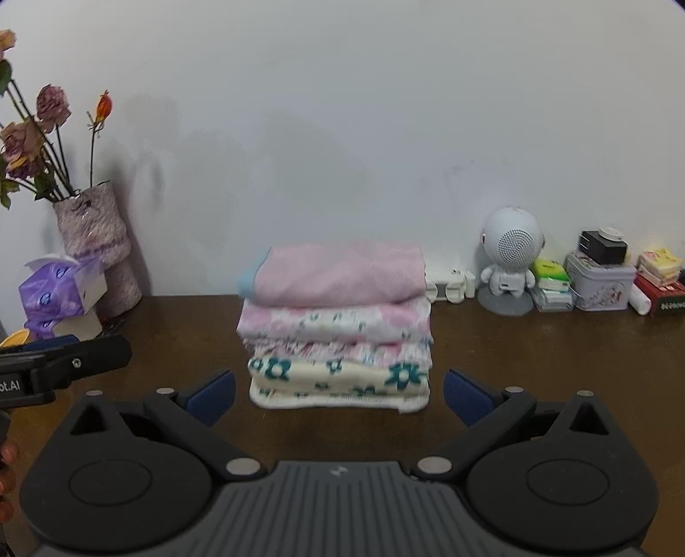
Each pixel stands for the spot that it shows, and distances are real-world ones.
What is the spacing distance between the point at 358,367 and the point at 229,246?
13.41 inches

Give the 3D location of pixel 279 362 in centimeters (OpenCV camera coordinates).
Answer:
(-5.7, 7.5, 28.5)

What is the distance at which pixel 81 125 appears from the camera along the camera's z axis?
1.454 ft

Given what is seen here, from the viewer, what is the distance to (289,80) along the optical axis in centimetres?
38.3

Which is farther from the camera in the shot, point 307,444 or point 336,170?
point 336,170

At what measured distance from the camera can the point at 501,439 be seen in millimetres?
63

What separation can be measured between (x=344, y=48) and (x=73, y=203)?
1.582 feet

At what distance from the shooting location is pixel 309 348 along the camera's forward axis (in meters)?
0.29

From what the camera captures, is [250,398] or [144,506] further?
[250,398]

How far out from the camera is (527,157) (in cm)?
37.2

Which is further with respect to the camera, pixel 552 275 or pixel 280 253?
pixel 552 275

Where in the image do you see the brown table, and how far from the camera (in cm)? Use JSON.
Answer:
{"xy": [537, 368], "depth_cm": 29.9}

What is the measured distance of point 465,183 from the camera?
408 millimetres

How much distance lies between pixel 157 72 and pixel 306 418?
552 millimetres

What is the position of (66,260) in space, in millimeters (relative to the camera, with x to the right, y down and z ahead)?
(-426, -33, 371)

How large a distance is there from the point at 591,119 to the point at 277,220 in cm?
49.7

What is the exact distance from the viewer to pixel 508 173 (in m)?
0.39

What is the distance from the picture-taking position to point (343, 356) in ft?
0.90
